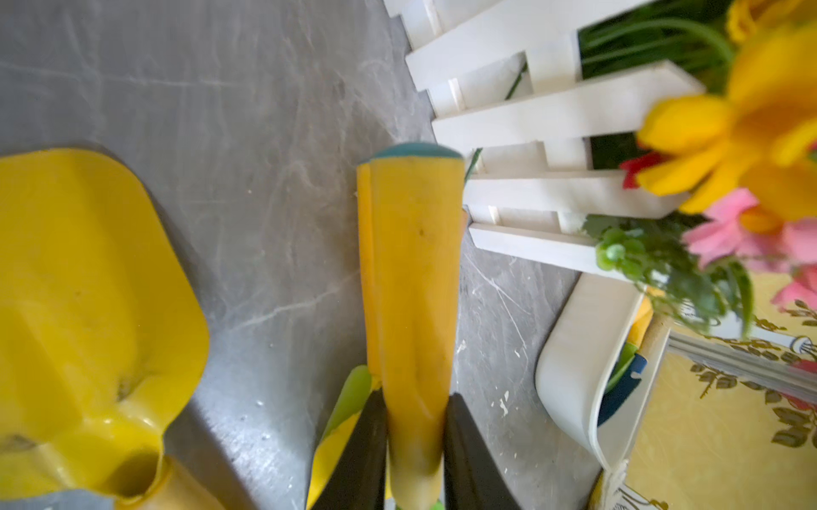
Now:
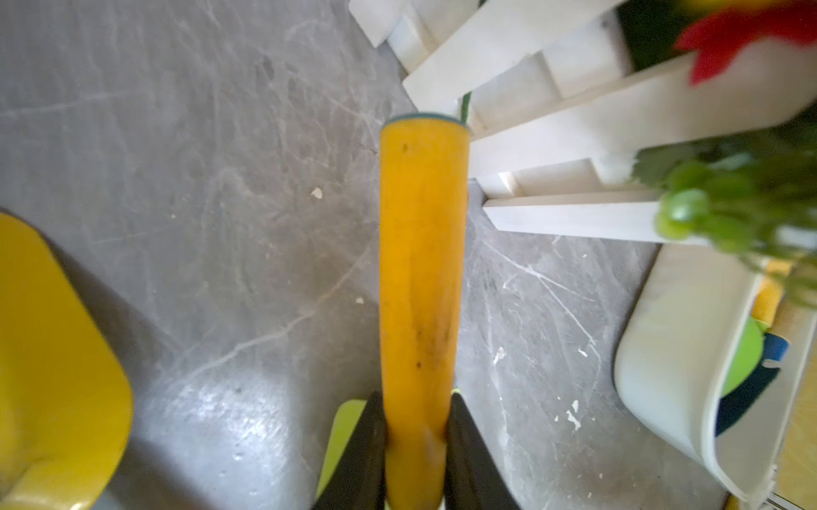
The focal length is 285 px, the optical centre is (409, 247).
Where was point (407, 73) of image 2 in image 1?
[436, 116]
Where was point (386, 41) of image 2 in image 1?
[426, 90]
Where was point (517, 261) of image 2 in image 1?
[485, 274]
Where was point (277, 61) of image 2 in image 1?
[348, 85]
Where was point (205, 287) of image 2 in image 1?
[262, 254]
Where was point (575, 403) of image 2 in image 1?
[506, 393]
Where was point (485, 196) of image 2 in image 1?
[472, 220]
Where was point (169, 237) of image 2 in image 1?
[243, 208]
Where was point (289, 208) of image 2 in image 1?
[336, 202]
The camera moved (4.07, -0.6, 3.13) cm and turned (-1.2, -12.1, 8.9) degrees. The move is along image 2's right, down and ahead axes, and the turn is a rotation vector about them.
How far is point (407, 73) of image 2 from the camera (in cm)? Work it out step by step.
In image 1: (436, 116)
Lens distortion: small, but non-square pixels can throw off triangulation
Depth by eye ≈ 13.6 cm
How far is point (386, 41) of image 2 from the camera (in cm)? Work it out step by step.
In image 1: (426, 90)
Lens distortion: small, but non-square pixels can throw off triangulation
Depth by eye ≈ 13.0 cm
